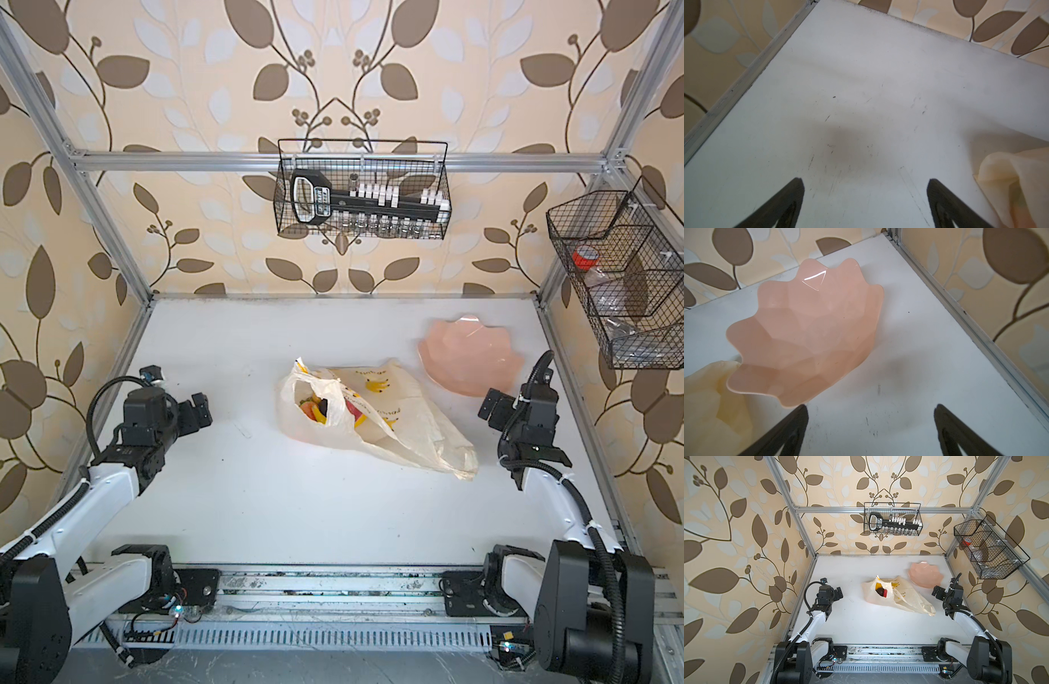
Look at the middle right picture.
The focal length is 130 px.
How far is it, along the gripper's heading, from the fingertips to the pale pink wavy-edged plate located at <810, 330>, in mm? 178 mm
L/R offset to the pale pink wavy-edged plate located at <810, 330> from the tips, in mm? 120 mm left
